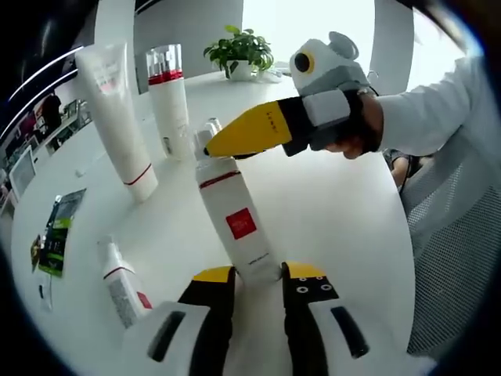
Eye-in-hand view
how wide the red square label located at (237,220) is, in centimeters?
about 1.5 centimeters

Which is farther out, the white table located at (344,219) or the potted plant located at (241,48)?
the potted plant

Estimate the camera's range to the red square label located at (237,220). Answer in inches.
about 3.8 inches

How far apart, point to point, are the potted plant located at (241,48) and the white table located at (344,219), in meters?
about 0.896 meters

